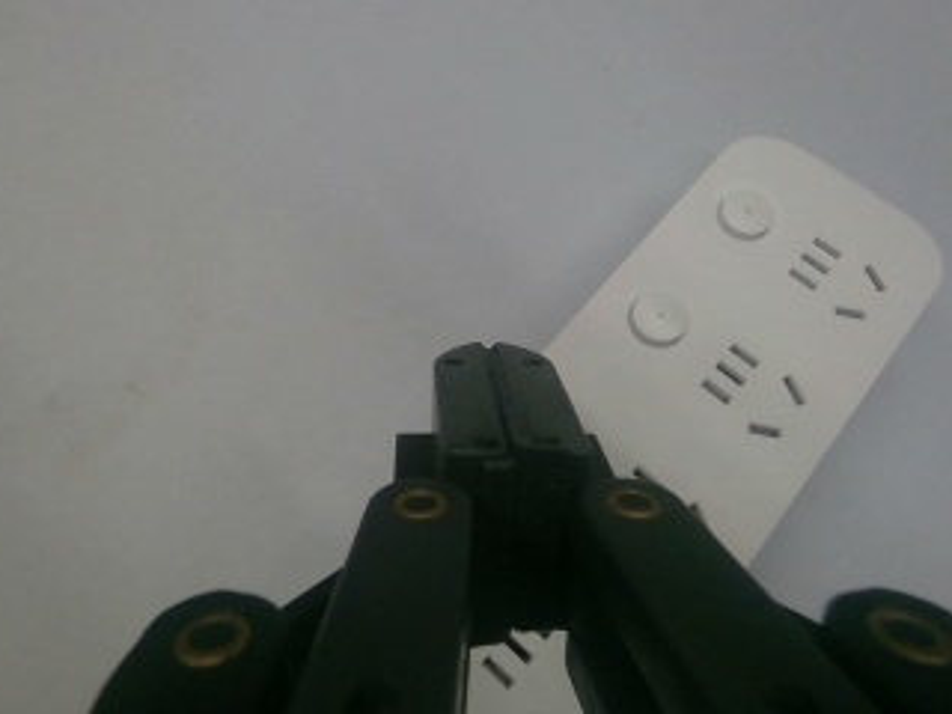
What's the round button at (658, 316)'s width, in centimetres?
About 1.4 centimetres across.

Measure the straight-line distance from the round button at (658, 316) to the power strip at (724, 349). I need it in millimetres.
Around 18 millimetres.

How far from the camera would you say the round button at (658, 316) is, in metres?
Around 0.163 metres.

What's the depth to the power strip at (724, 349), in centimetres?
The power strip at (724, 349) sits about 16.1 centimetres away.

